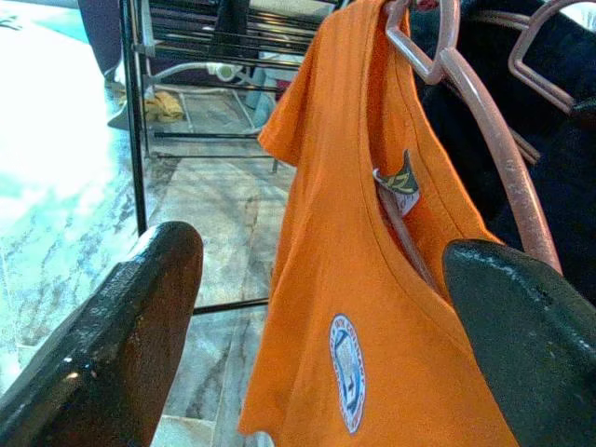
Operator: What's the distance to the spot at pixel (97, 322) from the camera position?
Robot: approx. 6.1 centimeters
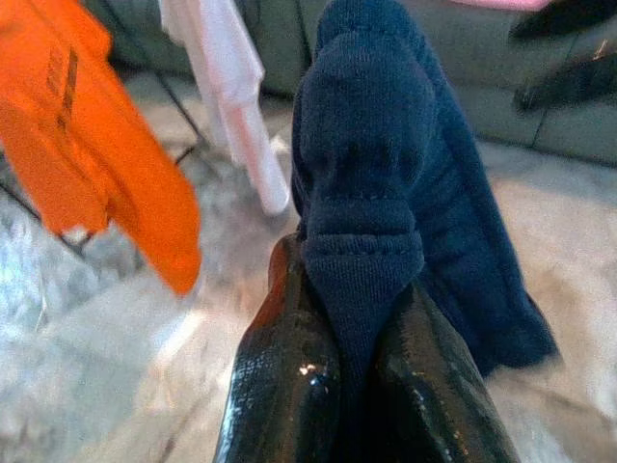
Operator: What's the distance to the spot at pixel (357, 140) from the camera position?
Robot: approx. 7.1 centimeters
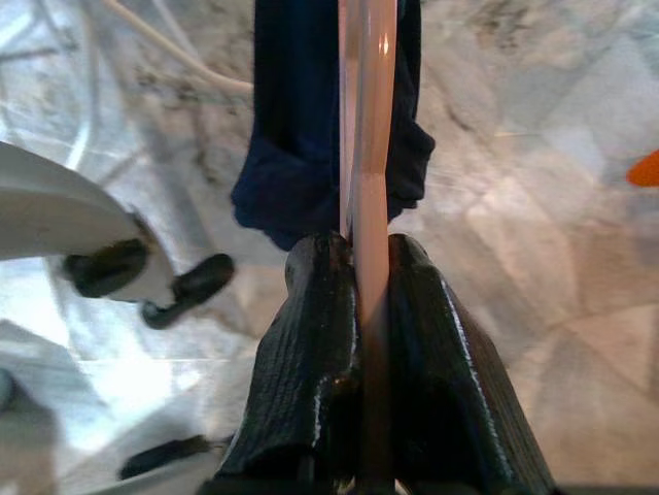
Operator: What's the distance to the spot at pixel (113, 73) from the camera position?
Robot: approx. 97.5 centimeters
